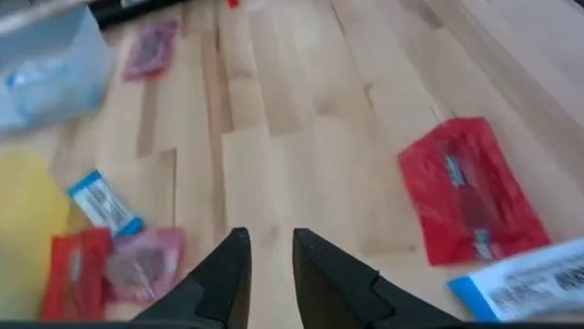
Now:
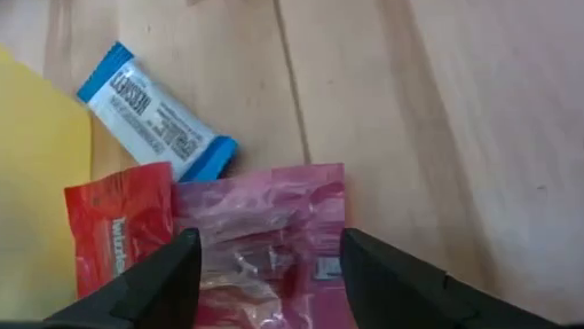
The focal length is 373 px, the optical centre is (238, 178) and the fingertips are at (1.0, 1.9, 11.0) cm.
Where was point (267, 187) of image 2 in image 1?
[154, 236]
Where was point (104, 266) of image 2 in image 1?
[67, 277]
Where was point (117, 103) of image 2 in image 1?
[89, 198]
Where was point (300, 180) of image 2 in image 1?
[166, 234]
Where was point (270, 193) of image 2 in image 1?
[155, 238]
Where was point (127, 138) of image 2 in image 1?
[91, 214]
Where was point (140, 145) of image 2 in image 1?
[97, 218]
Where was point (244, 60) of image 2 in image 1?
[155, 186]
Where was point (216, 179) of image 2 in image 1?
[132, 234]
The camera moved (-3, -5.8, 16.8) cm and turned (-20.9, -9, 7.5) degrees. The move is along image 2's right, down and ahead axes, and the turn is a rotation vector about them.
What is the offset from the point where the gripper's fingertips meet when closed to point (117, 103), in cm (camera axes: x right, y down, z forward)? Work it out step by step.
In image 1: (89, 198)
Lens distortion: small
With the camera's turn undone = (89, 198) rotated by (20.9, 9, -7.5) degrees = (144, 76)
Shift in x = 144 − 117 = 27 px
Pixels from centre = 144 − 238 = -94 px
Depth = (focal length × move right − pixels from centre × move ahead) ÷ shift = (373 × (-3) − (-94) × 16.8) ÷ 27 = (-1119 − (-1579.2)) ÷ 27 = 460.2 ÷ 27 = 17.0 cm
Right of the camera = (x − centre x) × depth ÷ focal length = (117 − 238) × 17.0 ÷ 373 = -5.5 cm
Down from the camera = (y − centre y) × depth ÷ focal length = (103 − 178) × 17.0 ÷ 373 = -3.4 cm
Offset = (right, down, depth) − fingertips = (-5.5, -3.4, 17.0) − (1.0, 1.9, 11.0) = (-6.5, -5.3, 6.0) cm
Between the fingers? no
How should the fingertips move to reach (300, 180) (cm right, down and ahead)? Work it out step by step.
In image 1: (166, 234)
Lens distortion: small
With the camera's turn undone = (166, 234) rotated by (20.9, 9, -7.5) degrees = (224, 102)
Shift in y = 102 − 180 = -78 px
Pixels from centre = 102 − 178 = -76 px
Depth = (focal length × move down − pixels from centre × move ahead) ÷ shift = (373 × (-5.8) − (-76) × 16.8) ÷ (-78) = (-2163.4 − (-1276.8)) ÷ (-78) = -886.6 ÷ (-78) = 11.4 cm
Right of the camera = (x − centre x) × depth ÷ focal length = (300 − 238) × 11.4 ÷ 373 = 1.9 cm
Down from the camera = (y − centre y) × depth ÷ focal length = (180 − 178) × 11.4 ÷ 373 = 0.1 cm
Offset = (right, down, depth) − fingertips = (1.9, 0.1, 11.4) − (1.0, 1.9, 11.0) = (0.9, -1.8, 0.4) cm
Between the fingers? maybe
